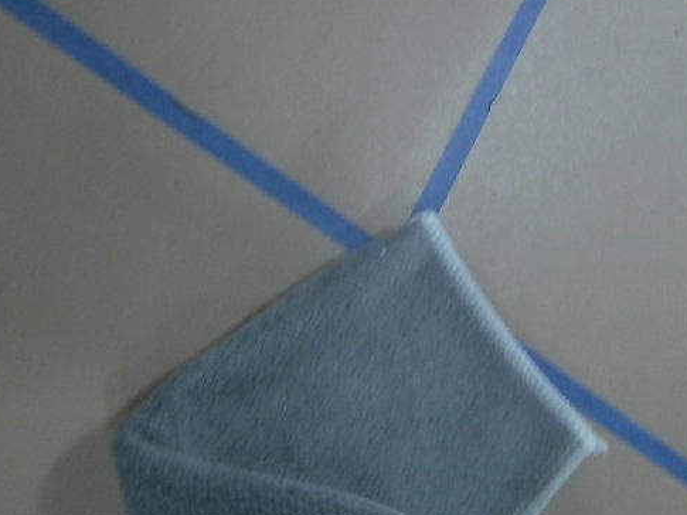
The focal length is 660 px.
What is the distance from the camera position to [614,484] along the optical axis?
27.7 centimetres

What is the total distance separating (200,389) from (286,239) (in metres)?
0.060

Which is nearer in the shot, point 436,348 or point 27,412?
point 27,412

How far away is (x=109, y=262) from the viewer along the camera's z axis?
22.0 cm

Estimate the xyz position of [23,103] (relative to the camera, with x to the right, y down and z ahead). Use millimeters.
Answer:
(-105, -50, 217)

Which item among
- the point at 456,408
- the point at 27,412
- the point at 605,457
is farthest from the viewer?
the point at 605,457

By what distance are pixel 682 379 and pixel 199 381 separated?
21.6 centimetres

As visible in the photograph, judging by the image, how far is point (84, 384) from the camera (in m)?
0.214

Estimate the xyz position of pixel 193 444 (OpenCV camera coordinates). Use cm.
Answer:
(-4.9, 6.2, 22.1)

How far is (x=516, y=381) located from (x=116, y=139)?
6.93 inches

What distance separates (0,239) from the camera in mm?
210

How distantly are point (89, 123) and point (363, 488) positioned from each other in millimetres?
159

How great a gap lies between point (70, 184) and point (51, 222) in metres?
0.014

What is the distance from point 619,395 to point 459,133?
133 mm

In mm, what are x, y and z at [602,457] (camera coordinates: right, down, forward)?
(109, 85, 277)

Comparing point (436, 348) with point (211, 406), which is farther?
point (436, 348)

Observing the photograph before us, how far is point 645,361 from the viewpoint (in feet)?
0.955

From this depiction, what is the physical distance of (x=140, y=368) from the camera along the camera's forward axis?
220mm

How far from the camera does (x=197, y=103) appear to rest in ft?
0.774

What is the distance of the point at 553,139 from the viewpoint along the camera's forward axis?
288 mm

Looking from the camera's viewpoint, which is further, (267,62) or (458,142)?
(458,142)

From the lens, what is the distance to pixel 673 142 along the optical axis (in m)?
0.313

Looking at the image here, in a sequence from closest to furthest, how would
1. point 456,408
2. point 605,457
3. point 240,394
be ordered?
point 240,394
point 456,408
point 605,457
